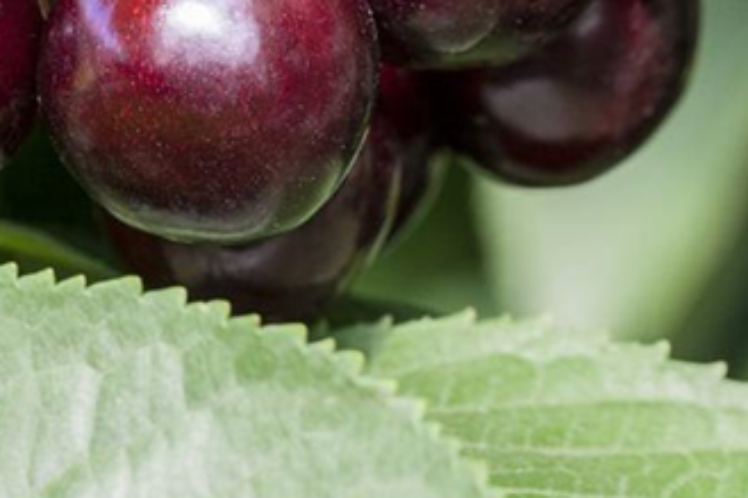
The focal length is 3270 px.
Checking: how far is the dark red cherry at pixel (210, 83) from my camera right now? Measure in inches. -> 9.3 inches
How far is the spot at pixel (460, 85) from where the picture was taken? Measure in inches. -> 11.3 inches
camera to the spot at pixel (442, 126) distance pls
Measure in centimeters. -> 29.3 centimeters
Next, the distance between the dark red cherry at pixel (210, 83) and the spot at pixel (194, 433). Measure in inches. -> 1.1 inches
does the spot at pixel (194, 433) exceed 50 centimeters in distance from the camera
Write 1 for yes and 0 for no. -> 0
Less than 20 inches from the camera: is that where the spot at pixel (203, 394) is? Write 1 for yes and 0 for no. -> 1
